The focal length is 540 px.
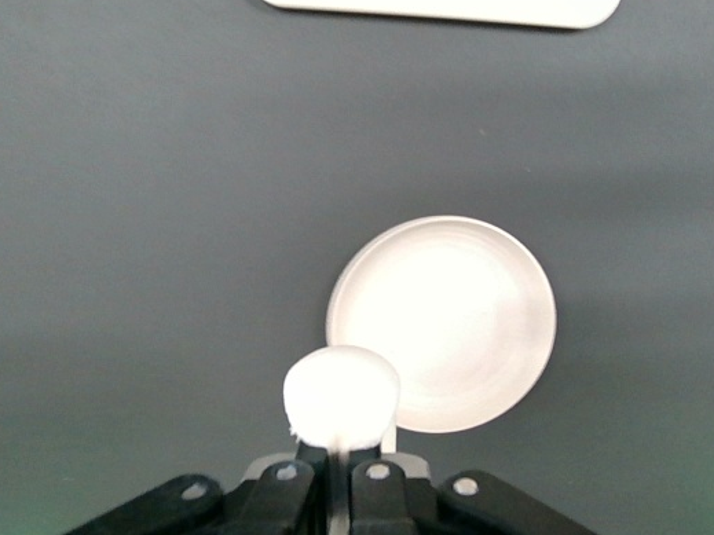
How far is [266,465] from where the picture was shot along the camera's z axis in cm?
13.2

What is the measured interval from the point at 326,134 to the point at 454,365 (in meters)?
0.238

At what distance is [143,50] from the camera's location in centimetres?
42.8

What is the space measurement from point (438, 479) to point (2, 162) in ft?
1.580

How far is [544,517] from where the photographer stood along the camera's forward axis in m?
0.101

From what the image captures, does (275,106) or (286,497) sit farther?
(275,106)

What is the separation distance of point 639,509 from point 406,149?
442 millimetres

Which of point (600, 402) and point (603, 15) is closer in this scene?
point (603, 15)

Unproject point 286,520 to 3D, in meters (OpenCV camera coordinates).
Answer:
(-0.013, 0.047, 0.101)

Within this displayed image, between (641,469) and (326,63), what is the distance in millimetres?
498

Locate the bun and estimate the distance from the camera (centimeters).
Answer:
(339, 395), 14.1 centimeters

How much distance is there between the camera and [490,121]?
0.448 m

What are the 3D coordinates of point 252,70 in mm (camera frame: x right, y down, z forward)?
(-85, -160, 434)

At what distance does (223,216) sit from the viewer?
461 millimetres

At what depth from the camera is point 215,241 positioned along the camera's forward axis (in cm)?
46.6

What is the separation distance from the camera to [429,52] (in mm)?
434

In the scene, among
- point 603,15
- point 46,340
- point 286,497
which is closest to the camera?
point 286,497

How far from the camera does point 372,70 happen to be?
0.436 m
